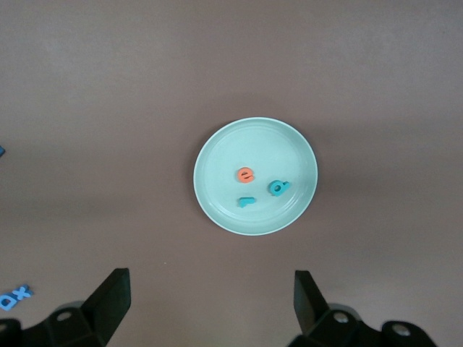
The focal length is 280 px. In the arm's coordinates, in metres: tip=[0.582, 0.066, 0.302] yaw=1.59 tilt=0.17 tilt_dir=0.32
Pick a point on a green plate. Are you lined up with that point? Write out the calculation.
Green plate: at (217, 163)
Where the gripper would land: (215, 160)
Offset right in the image ~ 0.004 m
Offset up in the image ~ -0.004 m
Image right, in the arm's axes = (cos(yaw), sin(yaw)) = (cos(1.59), sin(1.59)) = (-0.019, 1.000)
Image up, in the arm's axes = (-sin(yaw), cos(yaw)) = (-1.000, -0.019)
Move = offset right * image right + offset up * image up = 0.004 * (-0.019, 1.000) + (-0.004) * (-1.000, -0.019) = (0.004, 0.004) m
Target = tip + move = (0.582, 0.066) + (0.004, 0.004) = (0.586, 0.070) m
Length of the move = sqrt(0.004**2 + 0.004**2) = 0.006 m
Lined up (within 0.02 m)? 0.006 < 0.02, so yes
